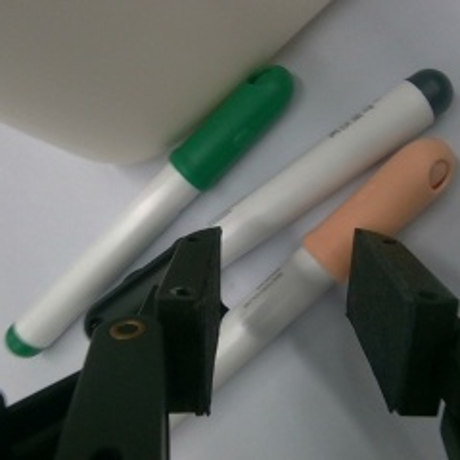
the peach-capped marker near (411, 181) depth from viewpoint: 112mm
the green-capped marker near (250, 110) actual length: 134mm
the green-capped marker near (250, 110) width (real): 13mm
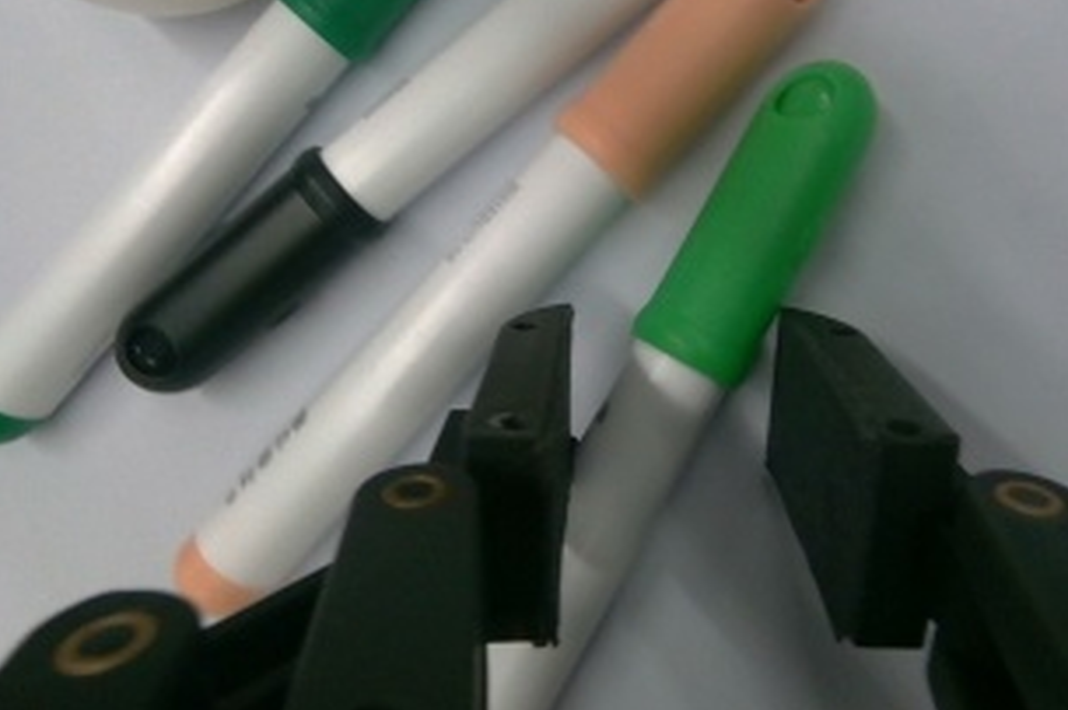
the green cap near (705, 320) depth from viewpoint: 103mm
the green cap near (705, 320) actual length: 47mm
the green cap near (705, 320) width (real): 15mm
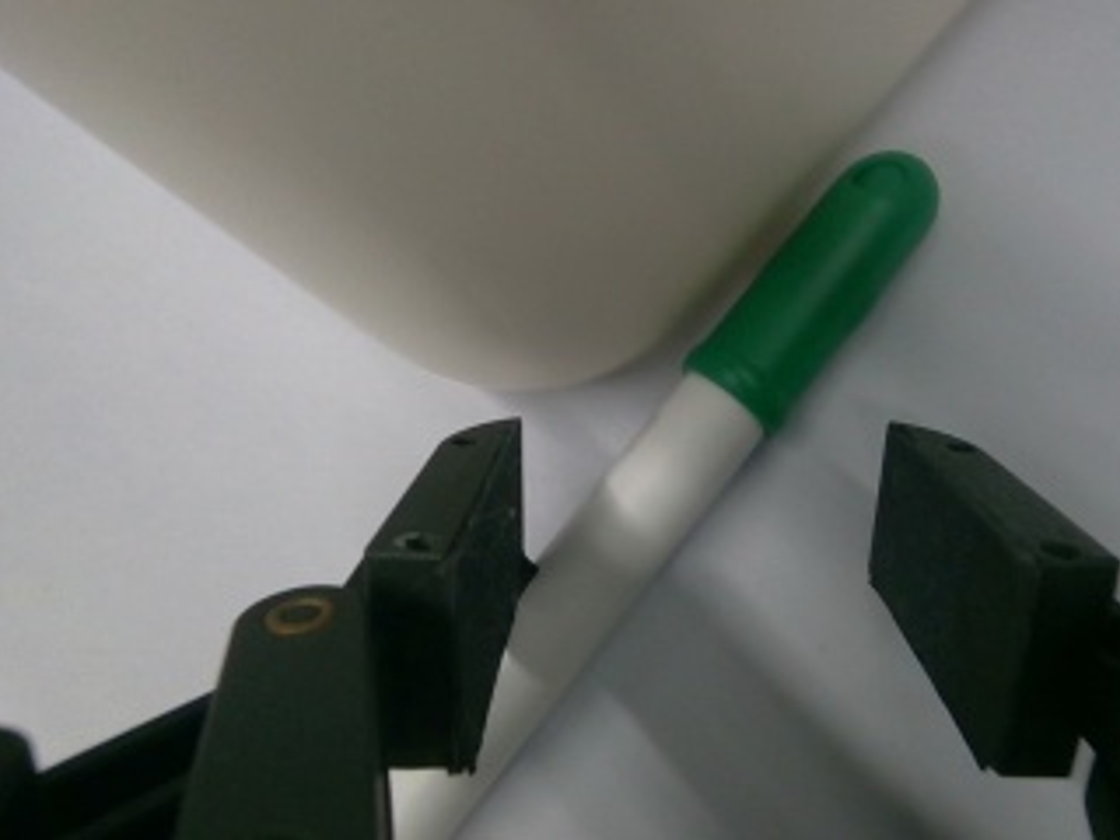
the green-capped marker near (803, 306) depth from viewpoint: 109mm
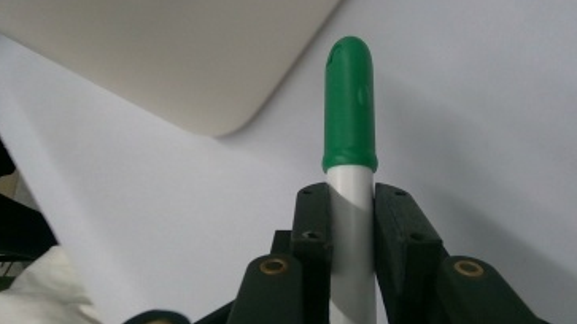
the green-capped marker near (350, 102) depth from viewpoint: 107mm
